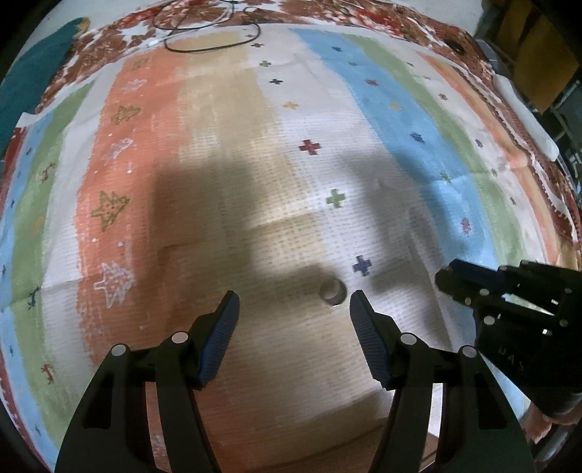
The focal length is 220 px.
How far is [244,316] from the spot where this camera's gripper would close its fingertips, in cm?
3.6

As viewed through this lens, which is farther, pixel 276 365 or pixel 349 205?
pixel 349 205

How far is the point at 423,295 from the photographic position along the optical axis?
0.511 ft

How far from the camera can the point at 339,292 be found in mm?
150

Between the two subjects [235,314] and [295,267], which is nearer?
[235,314]

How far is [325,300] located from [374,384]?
76 mm

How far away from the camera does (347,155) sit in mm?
187

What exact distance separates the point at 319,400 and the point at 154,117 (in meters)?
0.295

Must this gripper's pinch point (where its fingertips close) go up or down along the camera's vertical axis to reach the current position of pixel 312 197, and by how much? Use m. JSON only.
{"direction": "up", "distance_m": 0.067}

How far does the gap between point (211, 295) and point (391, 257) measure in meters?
0.135

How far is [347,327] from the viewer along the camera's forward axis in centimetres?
14.4

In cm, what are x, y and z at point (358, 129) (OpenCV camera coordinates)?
(6.4, -11.2, 20.1)

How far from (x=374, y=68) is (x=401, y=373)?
39.0 centimetres

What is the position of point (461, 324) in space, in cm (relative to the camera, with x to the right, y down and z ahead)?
(15.1, 7.7, 15.1)

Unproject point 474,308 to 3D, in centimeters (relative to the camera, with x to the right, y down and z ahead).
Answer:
(10.4, 4.0, 9.5)

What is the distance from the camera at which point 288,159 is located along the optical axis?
0.584 ft

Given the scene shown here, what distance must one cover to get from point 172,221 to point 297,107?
0.534 feet

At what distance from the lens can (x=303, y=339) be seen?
0.452 feet

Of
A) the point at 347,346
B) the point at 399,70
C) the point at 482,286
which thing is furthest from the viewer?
the point at 399,70

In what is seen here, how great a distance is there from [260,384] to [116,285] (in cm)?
12.6

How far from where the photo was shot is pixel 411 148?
204 mm

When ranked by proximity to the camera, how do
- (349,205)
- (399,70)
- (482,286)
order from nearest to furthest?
(482,286)
(349,205)
(399,70)

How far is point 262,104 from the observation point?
0.645ft

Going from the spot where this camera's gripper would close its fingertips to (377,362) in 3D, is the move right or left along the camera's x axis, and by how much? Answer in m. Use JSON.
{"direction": "right", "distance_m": 0.033}

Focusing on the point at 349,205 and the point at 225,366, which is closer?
the point at 225,366

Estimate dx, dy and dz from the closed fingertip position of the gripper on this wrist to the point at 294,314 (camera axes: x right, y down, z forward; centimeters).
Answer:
(0.0, 1.4, 1.2)

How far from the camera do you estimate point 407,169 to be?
0.192 metres
